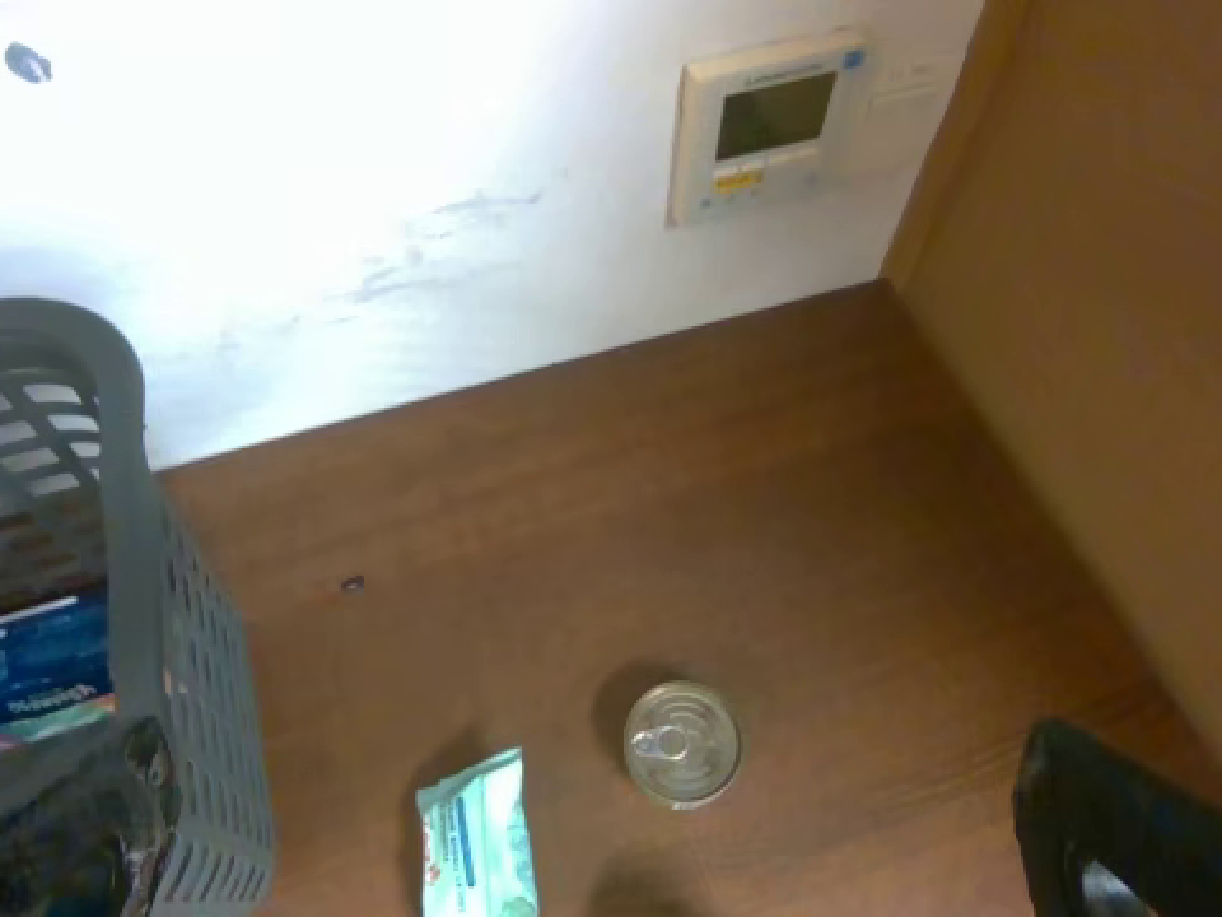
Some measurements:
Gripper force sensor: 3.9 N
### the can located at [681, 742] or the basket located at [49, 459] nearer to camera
the basket

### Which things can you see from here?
I can see a metal can with a pull tab, a pale green packet, a grey basket with items inside, a wall-mounted control panel and a dark object at the lower right.

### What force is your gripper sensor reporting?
My gripper force sensor reads 3.9 N.

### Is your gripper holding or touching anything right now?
No, I don't see anything held in my gripper.

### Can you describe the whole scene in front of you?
I'm looking down at a brown wooden surface that meets a scuffed white wall, with a brown panel on the right. A few packaged goods are on the surface, and a grey plastic basket with more items in it stands on the left. A pale control panel with a dark screen is mounted on the wall.

